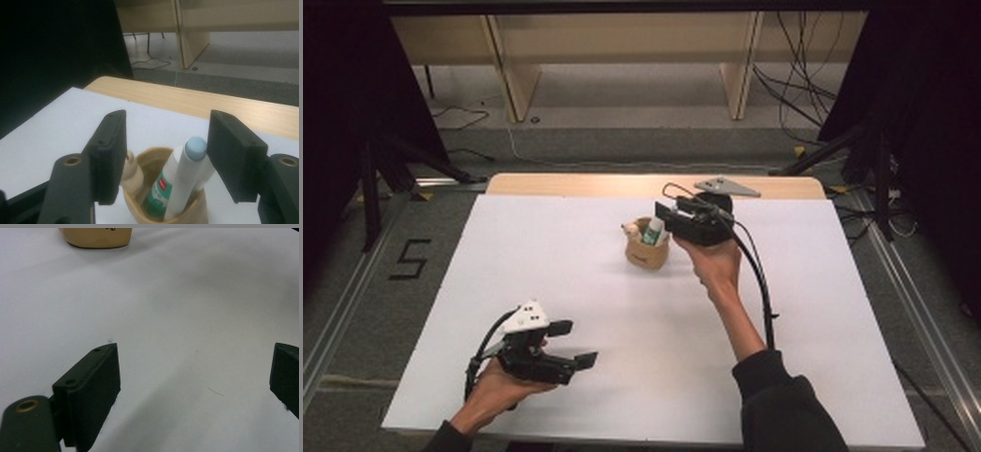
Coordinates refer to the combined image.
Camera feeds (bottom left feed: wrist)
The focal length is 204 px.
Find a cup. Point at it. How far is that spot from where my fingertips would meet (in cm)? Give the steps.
Where the fingertips would meet: pixel (196, 353), depth ~ 11.4 cm
Cup: pixel (97, 237), depth ~ 22.5 cm
Forward = object depth - fingertip depth = 22.5 - 11.4 = 11.1 cm
Right of the fingertips ~ -10.1 cm
Down from the fingertips ~ -12.2 cm
Distance = sqrt(forward**2 + right**2 + down**2) = sqrt(11.1**2 + (-10.1)**2 + (-12.2)**2) = 19.3 cm
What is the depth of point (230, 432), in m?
0.140
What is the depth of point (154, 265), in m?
0.247
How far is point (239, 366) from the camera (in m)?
0.178
